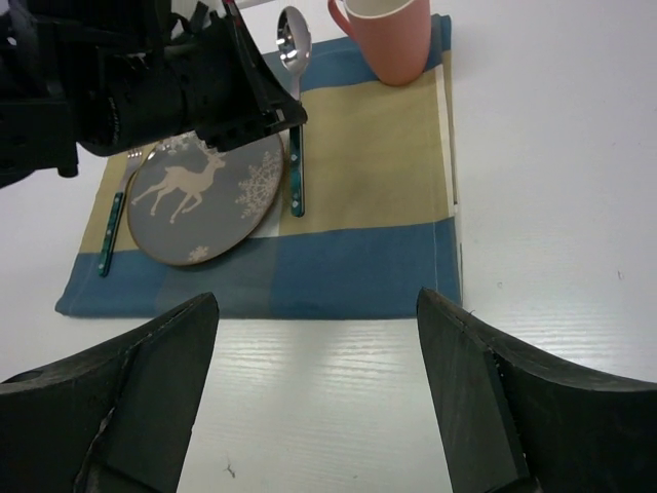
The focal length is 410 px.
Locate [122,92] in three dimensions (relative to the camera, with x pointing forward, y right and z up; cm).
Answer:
(22.1, -11.4, 8.6)

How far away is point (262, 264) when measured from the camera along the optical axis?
0.429m

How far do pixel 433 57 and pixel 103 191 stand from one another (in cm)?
46.4

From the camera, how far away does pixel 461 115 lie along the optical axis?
0.423m

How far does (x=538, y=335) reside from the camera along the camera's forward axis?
32.5 cm

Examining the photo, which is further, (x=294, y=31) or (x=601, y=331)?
(x=294, y=31)

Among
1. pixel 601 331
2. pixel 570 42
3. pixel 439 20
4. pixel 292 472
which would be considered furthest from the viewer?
pixel 439 20

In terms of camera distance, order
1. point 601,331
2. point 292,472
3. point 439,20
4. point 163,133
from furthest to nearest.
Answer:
1. point 439,20
2. point 292,472
3. point 601,331
4. point 163,133

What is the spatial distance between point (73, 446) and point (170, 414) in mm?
42

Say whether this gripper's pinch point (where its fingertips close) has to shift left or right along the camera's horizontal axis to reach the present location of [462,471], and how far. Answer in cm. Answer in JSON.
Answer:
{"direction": "right", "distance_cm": 3.9}

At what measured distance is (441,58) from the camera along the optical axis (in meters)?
0.459

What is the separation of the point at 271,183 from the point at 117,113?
0.240 meters

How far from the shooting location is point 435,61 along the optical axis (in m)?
0.459

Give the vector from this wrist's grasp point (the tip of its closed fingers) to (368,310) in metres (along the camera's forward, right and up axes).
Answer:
(0.225, 0.040, -0.037)

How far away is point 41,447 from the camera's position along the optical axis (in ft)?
0.197

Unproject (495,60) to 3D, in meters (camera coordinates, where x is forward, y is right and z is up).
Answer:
(0.437, 0.179, 0.206)

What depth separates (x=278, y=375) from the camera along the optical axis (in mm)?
381

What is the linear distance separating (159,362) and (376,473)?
0.283 metres

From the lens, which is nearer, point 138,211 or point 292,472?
point 292,472

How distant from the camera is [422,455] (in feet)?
1.047

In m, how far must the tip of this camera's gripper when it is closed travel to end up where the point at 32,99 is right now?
0.167

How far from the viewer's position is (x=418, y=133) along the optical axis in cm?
43.1

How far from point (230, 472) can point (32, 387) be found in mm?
349

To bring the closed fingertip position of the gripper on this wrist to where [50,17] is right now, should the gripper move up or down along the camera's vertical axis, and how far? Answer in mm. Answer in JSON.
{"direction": "up", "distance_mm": 128}

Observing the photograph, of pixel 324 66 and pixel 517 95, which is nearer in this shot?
pixel 517 95

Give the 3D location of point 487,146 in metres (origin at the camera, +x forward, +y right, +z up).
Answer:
(0.401, 0.155, 0.102)

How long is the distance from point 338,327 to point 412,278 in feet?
0.269
